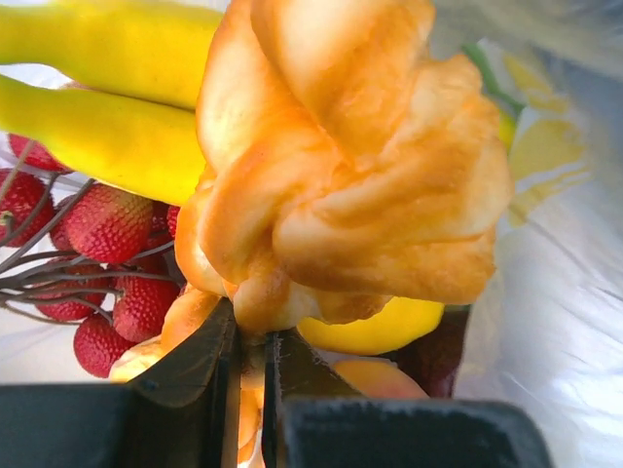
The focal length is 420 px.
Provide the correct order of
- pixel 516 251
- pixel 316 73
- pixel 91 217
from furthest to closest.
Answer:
1. pixel 516 251
2. pixel 91 217
3. pixel 316 73

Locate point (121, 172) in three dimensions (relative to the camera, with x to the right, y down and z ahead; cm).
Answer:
(-6.6, -2.1, 14.0)

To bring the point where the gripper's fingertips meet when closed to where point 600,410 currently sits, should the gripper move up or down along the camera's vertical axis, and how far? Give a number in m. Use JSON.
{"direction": "down", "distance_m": 0.062}

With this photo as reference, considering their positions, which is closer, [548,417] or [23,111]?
[23,111]

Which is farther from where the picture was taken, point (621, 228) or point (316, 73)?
point (621, 228)

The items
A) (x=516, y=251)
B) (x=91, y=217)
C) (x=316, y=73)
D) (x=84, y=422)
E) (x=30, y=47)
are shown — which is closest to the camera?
(x=84, y=422)

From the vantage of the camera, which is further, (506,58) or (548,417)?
(548,417)

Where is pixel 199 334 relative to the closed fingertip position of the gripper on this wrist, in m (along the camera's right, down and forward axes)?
(-0.009, 0.000, -0.044)

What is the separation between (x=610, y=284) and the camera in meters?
0.203

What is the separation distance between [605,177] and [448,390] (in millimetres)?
121

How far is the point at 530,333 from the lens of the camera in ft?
0.714

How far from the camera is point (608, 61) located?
0.184 m

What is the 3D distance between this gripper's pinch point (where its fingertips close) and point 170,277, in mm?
87

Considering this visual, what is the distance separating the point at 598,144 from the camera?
19.5 centimetres

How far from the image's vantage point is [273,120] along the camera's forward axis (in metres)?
0.104

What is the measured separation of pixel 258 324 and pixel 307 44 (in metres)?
0.069

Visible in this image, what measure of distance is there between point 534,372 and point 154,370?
0.676 ft

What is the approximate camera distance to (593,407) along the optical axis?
216mm

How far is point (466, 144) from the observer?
96 millimetres

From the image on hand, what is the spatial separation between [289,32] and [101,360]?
0.648ft

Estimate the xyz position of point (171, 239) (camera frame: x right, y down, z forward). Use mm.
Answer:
(-70, 3, 204)

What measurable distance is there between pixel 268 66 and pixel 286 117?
1.4cm

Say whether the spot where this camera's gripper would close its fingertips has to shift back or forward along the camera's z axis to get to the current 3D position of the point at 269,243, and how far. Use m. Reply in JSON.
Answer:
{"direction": "back", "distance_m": 0.040}

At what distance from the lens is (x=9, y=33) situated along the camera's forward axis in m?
0.117

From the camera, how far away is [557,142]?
19.5 centimetres

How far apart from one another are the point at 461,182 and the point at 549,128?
0.128m

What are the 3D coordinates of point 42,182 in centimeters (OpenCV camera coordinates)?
(-12.4, -2.4, 18.2)
